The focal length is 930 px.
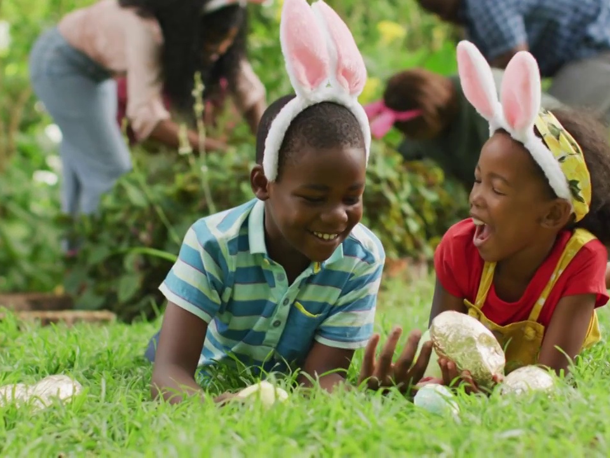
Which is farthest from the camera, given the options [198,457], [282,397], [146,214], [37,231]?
[37,231]

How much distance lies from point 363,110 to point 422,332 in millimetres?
998

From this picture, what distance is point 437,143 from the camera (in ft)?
16.2

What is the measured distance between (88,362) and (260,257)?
690 mm

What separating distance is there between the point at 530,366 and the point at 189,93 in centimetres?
267

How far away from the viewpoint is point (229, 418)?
6.39ft

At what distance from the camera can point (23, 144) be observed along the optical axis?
23.0 feet

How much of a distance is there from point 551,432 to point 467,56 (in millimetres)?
1026

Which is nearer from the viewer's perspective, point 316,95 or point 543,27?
point 316,95

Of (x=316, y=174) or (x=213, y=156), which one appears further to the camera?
(x=213, y=156)

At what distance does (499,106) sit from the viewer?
2425 millimetres

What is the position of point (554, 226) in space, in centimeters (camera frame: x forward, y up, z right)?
(243, 1, 65)

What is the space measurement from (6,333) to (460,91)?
2.44 metres

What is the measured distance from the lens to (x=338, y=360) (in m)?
2.54

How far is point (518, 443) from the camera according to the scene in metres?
1.78

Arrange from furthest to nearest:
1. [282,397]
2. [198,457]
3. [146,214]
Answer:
[146,214], [282,397], [198,457]

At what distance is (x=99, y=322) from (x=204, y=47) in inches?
55.0

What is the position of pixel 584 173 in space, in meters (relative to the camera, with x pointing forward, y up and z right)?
(2.39, 0.14, 0.72)

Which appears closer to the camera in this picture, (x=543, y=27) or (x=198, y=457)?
(x=198, y=457)

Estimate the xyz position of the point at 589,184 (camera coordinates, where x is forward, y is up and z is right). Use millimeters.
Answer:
(2416, 115, 743)

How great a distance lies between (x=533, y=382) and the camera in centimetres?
214

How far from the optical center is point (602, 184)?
8.25 feet

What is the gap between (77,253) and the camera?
4.58 meters
